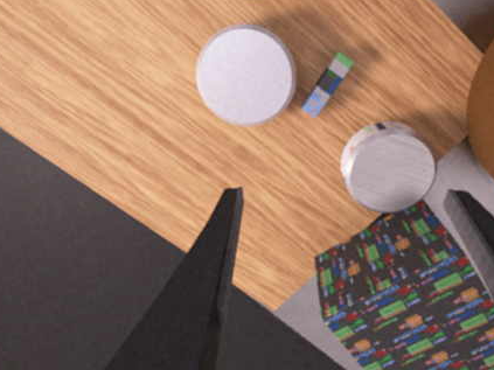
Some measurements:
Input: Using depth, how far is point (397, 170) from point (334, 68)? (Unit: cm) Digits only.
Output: 11
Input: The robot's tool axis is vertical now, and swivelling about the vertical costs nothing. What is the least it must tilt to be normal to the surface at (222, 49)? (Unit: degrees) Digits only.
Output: 0
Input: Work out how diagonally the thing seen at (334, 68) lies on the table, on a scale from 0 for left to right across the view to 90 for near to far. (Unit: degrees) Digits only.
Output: 59
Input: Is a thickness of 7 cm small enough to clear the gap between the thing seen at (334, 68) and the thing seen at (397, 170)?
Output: No.
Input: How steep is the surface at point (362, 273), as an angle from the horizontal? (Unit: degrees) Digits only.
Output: 90
